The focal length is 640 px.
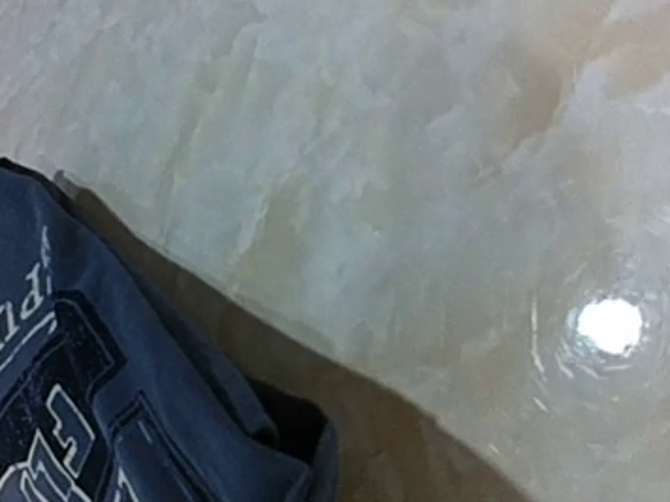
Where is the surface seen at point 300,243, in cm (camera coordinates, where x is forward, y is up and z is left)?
(16.2, 0.2, 0.9)

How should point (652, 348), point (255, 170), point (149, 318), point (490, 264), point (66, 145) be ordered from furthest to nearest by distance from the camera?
point (66, 145), point (255, 170), point (149, 318), point (490, 264), point (652, 348)

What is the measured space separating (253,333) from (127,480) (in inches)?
2.00

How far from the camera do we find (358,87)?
0.518ft

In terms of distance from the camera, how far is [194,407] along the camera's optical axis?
13.0 centimetres

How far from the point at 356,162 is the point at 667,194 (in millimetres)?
74

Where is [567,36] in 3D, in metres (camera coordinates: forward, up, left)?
(0.125, 0.045, -0.050)

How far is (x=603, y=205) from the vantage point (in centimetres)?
11.7

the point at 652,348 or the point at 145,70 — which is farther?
the point at 145,70

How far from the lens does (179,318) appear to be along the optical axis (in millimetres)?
148

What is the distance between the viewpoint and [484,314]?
0.13 m

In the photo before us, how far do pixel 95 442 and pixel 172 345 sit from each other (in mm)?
46

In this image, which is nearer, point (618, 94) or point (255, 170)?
point (618, 94)

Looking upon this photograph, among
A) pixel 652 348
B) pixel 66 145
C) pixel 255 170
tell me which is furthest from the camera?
pixel 66 145

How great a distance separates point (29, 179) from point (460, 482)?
18.3cm

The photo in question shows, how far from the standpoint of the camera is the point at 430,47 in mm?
146

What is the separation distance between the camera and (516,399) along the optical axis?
0.403 ft

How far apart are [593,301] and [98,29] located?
0.732 ft

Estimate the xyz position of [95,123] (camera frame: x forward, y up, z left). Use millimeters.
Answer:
(234, 50, 93)

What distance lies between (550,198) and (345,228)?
5.1 cm

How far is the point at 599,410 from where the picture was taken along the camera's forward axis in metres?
0.11

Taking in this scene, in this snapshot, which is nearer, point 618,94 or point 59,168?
point 618,94

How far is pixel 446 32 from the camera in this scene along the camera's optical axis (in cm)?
14.4
